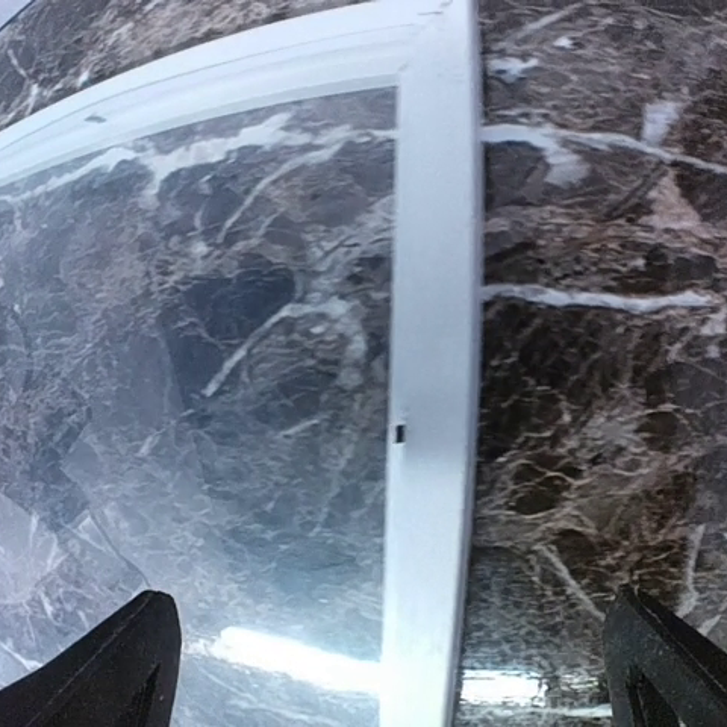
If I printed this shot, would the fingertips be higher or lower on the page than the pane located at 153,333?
lower
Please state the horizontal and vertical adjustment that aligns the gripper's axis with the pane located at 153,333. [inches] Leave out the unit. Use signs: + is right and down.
(-3.1, -1.1)
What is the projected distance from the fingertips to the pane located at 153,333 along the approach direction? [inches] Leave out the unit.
3.4
